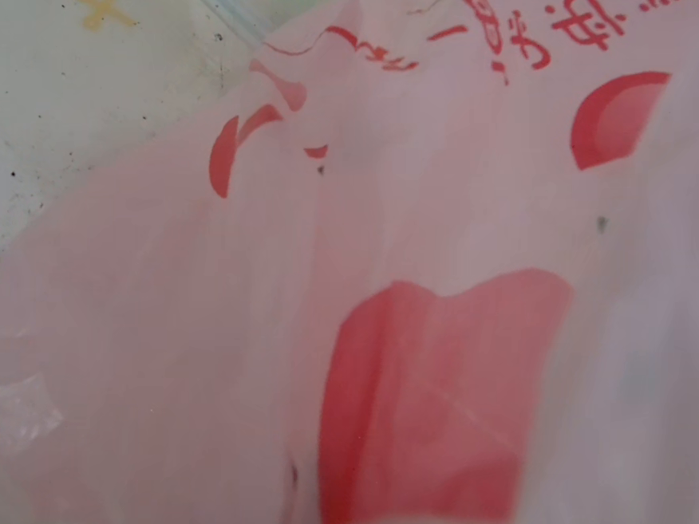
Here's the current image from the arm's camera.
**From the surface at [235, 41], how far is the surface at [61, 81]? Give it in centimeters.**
7.4 cm

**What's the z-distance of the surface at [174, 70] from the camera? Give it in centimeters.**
20.2 cm

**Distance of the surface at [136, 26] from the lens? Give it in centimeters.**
19.8 cm

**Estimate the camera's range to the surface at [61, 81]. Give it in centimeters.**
17.9 cm

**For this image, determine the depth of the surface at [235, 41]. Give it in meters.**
0.220 m

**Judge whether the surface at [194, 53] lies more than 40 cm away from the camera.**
no

